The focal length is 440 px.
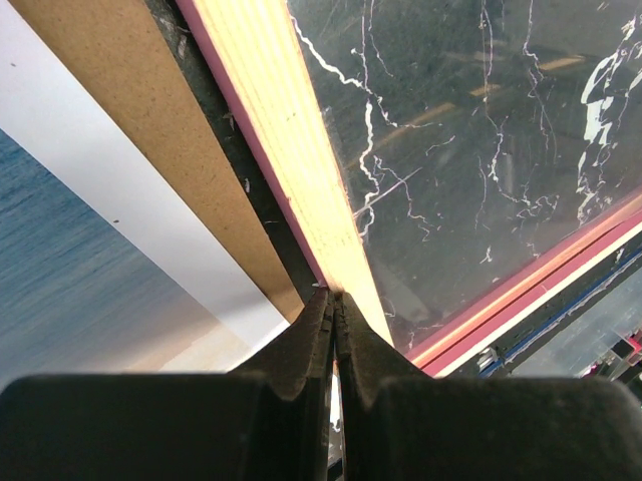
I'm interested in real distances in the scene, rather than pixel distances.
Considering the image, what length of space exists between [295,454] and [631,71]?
0.223 meters

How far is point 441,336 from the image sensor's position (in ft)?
0.863

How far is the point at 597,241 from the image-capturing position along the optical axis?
0.286 metres

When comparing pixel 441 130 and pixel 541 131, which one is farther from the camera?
pixel 541 131

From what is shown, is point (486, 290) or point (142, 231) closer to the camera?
point (142, 231)

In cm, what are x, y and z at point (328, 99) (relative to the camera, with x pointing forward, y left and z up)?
(11.8, -0.2, 3.8)

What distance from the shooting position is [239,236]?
127 mm

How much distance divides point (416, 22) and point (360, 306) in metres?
0.095

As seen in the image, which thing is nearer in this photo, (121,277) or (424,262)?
(121,277)

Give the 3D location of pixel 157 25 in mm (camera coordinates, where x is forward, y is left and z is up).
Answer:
(82, 30, 40)

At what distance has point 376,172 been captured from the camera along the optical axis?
0.147m

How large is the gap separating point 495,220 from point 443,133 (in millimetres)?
80

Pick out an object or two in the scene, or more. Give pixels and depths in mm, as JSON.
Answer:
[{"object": "tan rail", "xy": [289, 130], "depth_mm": 101}, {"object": "brown backing board", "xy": [148, 149], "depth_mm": 97}]

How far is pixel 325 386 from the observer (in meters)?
0.083

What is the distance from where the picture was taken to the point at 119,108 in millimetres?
89

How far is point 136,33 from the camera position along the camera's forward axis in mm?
81

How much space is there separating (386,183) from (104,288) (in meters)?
0.094

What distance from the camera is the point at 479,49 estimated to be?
0.442 ft
